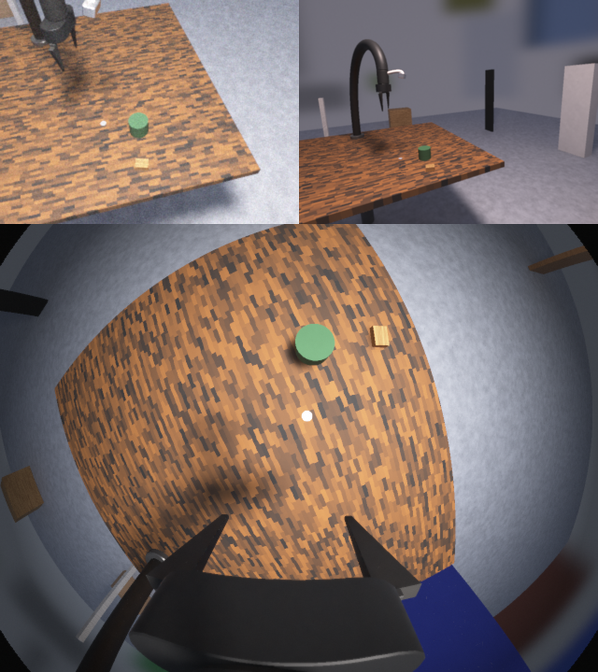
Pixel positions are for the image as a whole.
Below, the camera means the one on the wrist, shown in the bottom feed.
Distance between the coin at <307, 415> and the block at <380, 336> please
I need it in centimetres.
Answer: Looks like 19.9 cm.
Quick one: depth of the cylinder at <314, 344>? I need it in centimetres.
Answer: It's 30.8 cm away.
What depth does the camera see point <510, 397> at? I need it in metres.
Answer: Depth: 1.040 m.
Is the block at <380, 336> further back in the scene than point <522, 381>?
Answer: No
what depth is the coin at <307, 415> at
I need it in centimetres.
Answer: 38.5 cm.
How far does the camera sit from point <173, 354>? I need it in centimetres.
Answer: 35.3 cm from the camera.
